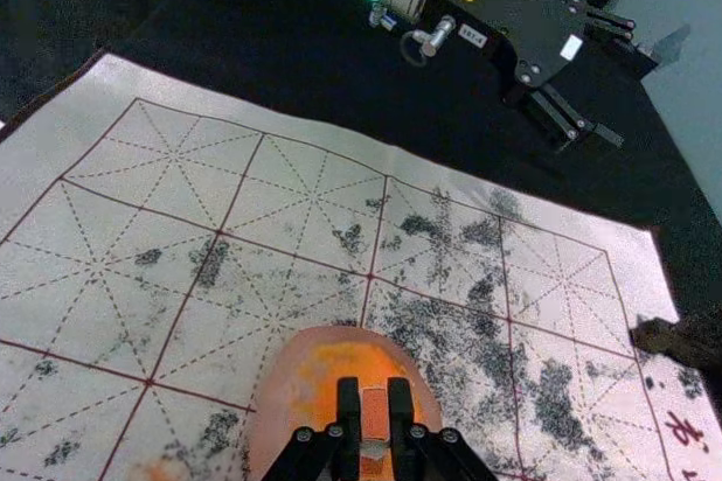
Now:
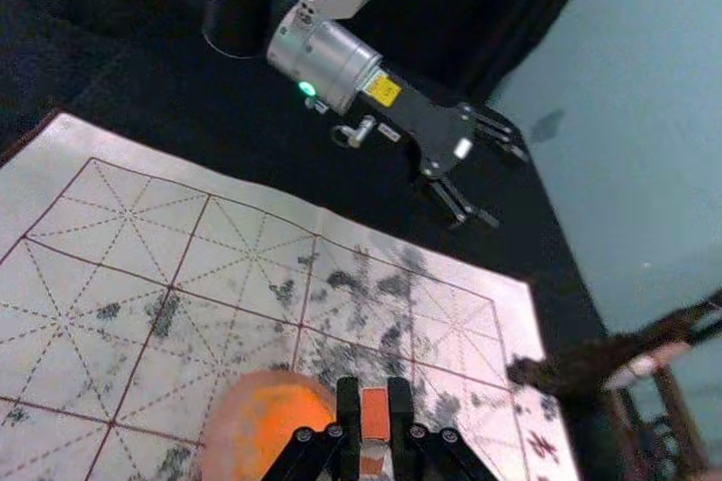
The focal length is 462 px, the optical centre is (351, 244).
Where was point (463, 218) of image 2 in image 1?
[574, 136]
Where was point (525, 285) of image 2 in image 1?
[648, 234]
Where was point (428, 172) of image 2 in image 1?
[525, 78]
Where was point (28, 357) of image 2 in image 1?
[59, 305]
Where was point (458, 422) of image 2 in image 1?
[570, 395]
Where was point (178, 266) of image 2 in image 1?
[228, 210]
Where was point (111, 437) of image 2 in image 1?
[147, 397]
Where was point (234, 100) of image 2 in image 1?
[292, 37]
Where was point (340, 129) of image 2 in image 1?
[411, 35]
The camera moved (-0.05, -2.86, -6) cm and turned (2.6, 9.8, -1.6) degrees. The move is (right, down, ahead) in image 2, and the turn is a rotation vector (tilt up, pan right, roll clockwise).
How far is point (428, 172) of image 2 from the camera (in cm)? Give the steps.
Match in image 1: (525, 78)
Lens distortion: small
With the camera's turn undone = (525, 78) rotated by (-2.6, -9.8, 1.6) degrees = (442, 112)
Shift in y = 112 − 172 = -60 px
Pixels from centre = 112 − 244 = -132 px
Depth = (focal length × move down − pixels from centre × move ahead) ÷ shift = (462 × (-2.86) − (-132) × (-6)) ÷ (-60) = (-1321.32 − 792) ÷ (-60) = -2113.32 ÷ (-60) = 35.2 cm
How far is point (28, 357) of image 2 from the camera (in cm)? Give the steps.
Match in image 1: (59, 305)
Lens distortion: small
With the camera's turn undone = (59, 305) rotated by (-2.6, -9.8, 1.6) degrees = (-71, 326)
Shift in x = -71 − 28 = -99 px
Pixels from centre = -71 − 351 = -422 px
Depth = (focal length × move right − pixels from centre × move ahead) ÷ shift = (462 × (-0.05) − (-422) × (-6)) ÷ (-99) = (-23.1 − 2532) ÷ (-99) = -2555.1 ÷ (-99) = 25.8 cm
